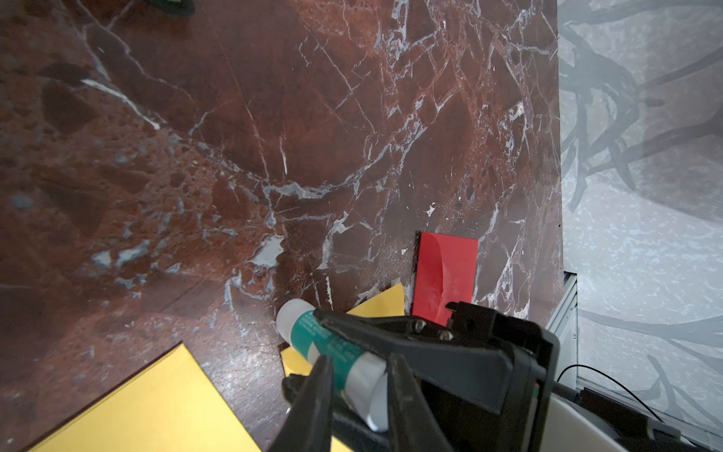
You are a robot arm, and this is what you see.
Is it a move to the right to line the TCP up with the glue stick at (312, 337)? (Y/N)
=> N
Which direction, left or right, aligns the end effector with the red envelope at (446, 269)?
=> right
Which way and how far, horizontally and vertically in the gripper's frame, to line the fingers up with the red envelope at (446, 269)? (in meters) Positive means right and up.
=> 0.090, -0.069
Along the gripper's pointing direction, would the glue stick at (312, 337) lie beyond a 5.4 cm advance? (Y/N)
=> N
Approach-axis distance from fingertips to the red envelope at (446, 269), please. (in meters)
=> 0.153
